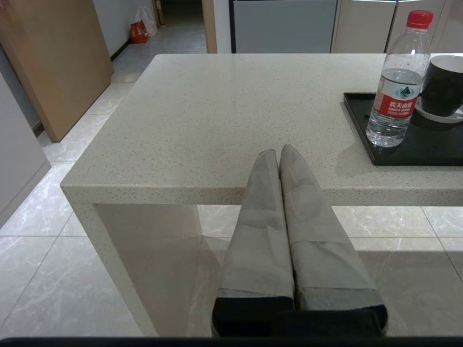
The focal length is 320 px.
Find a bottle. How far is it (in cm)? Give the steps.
Position in the image: (408, 56)
Endpoints: (381, 72), (421, 83)
Size in the image = sqrt((421 - 381)**2 + (83 - 72)**2) = 41 px
Physical size ~ 6.0 cm
Distance from the camera = focal length * physical size / size in the image = 320 * 6.0 / 41 = 46.8 cm
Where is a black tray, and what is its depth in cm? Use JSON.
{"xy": [462, 143], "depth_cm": 56.3}
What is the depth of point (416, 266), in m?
1.362
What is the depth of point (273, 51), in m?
2.073
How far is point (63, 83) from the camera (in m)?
2.221
